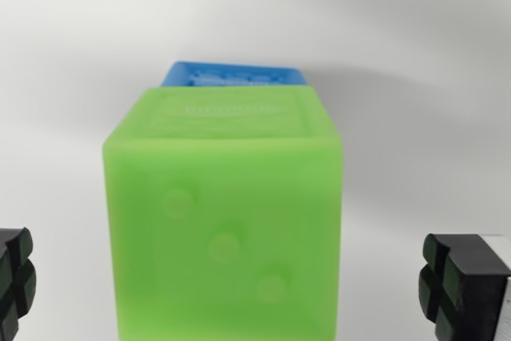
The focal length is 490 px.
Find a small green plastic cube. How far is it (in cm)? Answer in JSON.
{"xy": [225, 175], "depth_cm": 11.0}
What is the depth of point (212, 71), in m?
0.197
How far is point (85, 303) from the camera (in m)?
0.242
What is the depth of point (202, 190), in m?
0.110
